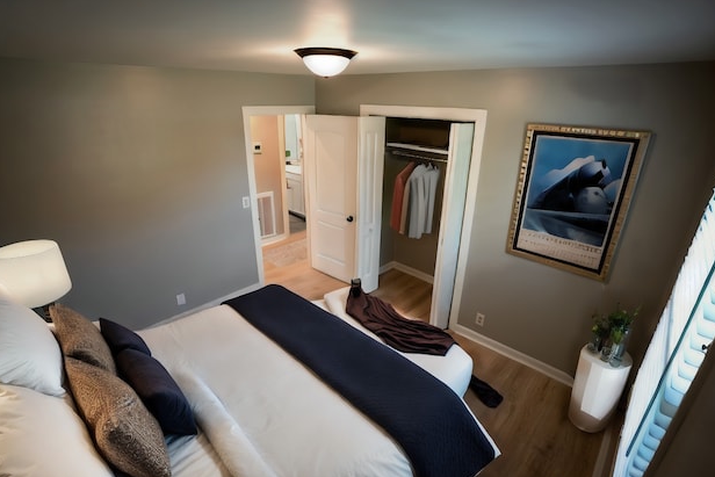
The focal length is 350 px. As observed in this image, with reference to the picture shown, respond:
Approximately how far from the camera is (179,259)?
322 cm

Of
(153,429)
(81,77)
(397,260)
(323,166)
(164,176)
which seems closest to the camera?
(153,429)

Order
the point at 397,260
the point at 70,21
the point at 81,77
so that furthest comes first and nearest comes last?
the point at 397,260
the point at 81,77
the point at 70,21

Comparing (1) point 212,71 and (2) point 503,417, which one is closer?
(2) point 503,417

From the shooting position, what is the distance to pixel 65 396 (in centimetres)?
135

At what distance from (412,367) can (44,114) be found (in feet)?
9.43

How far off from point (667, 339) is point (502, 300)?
1.38 m

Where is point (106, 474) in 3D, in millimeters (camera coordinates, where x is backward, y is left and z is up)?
(-1127, 813, -762)

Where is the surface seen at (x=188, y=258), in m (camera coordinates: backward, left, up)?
(-3.28, 1.60, -0.19)

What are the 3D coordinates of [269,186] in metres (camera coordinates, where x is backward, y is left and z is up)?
(-5.01, 1.27, 0.76)

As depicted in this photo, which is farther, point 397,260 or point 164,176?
point 397,260

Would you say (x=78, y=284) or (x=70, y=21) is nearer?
(x=70, y=21)

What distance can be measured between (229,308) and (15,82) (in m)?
1.95

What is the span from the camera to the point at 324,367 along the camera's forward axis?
189cm

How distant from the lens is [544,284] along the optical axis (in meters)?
2.64

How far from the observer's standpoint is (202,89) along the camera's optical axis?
9.74 ft

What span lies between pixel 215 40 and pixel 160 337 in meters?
1.71

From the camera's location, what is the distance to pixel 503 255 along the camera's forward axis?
111 inches

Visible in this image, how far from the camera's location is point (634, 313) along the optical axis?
6.94ft

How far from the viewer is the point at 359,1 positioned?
0.83 m

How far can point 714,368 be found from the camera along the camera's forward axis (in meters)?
0.82

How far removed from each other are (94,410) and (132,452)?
215 mm

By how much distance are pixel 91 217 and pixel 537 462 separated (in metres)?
3.53
